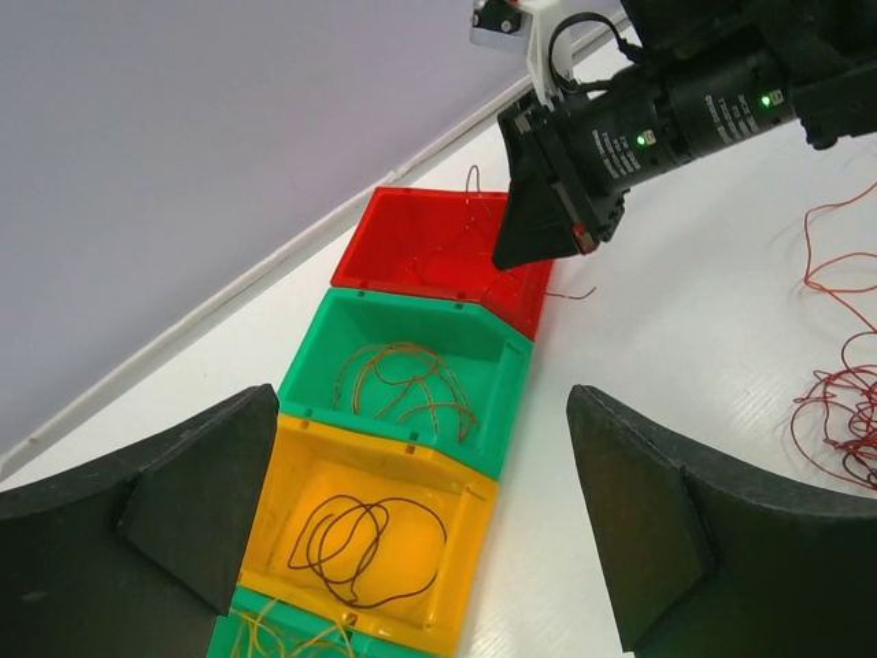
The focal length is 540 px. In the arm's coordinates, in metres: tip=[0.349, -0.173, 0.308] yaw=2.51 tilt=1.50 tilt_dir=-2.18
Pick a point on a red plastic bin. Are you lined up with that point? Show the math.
Red plastic bin: at (421, 243)
Spot straight below the gripper: (533, 583)
Error right in the picture ~ -0.079 m
Error up in the picture ~ 0.320 m
Picture right, in the arm's axes = (cos(yaw), sin(yaw)) = (cos(2.51), sin(2.51)) = (-0.807, 0.590)
Picture up, in the arm's axes = (-sin(yaw), cos(yaw)) = (-0.590, -0.807)
Move = error right * picture right + error up * picture up = -0.079 * (-0.807, 0.590) + 0.320 * (-0.590, -0.807) = (-0.125, -0.305) m
Goal = tip + move = (0.349, -0.173) + (-0.125, -0.305) = (0.224, -0.478) m
Distance to move = sqrt((-0.125)**2 + (-0.305)**2) = 0.330 m
Lined up (within 0.02 m)? 0.330 >= 0.02, so no
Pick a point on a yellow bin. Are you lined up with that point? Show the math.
Yellow bin: at (351, 499)
Spot straight below the gripper: (533, 583)
Error right in the picture ~ -0.141 m
Error up in the picture ~ 0.068 m
Picture right, in the arm's axes = (cos(yaw), sin(yaw)) = (cos(2.51), sin(2.51)) = (-0.807, 0.590)
Picture up, in the arm's axes = (-sin(yaw), cos(yaw)) = (-0.590, -0.807)
Move = error right * picture right + error up * picture up = -0.141 * (-0.807, 0.590) + 0.068 * (-0.590, -0.807) = (0.074, -0.138) m
Goal = tip + move = (0.349, -0.173) + (0.074, -0.138) = (0.423, -0.311) m
Distance to move = sqrt(0.074**2 + (-0.138)**2) = 0.157 m
Lined up (within 0.02 m)? 0.157 >= 0.02, so no
